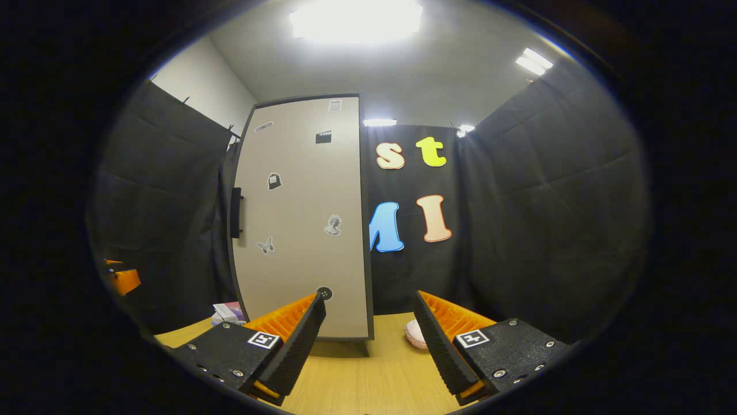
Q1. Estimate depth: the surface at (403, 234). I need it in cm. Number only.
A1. 114.8

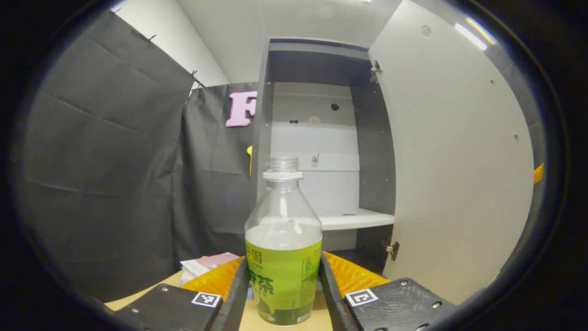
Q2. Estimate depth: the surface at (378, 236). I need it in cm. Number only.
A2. 47.8

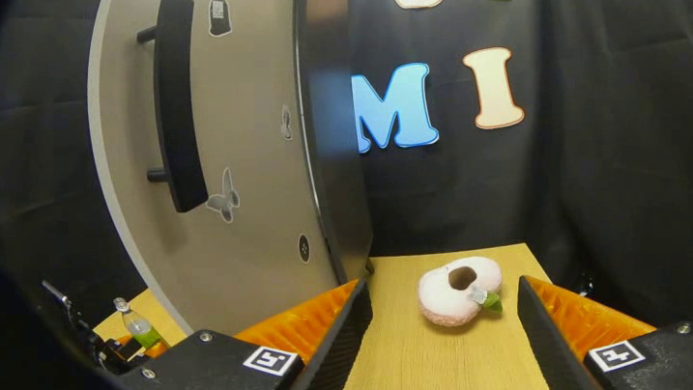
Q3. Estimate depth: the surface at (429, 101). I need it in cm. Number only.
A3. 92.4

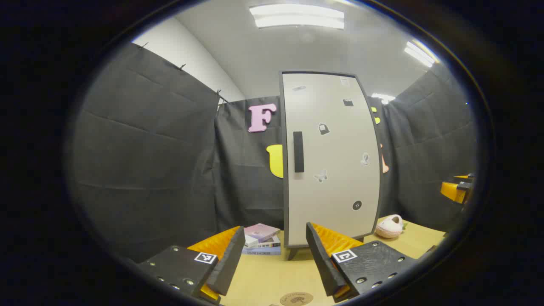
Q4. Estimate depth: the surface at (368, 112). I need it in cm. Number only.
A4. 47.1

